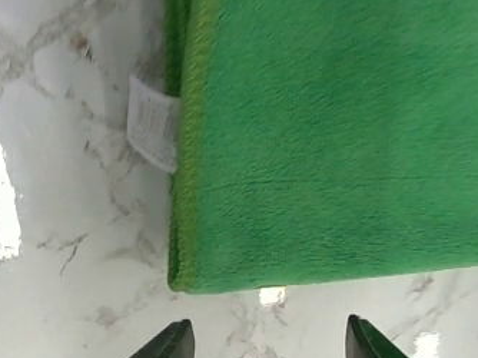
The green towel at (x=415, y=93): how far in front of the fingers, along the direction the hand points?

0.069 m.

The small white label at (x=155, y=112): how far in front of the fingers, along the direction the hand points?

0.054 m.

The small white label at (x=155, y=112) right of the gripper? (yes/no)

No.

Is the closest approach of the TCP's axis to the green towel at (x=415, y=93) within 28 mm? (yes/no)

No.

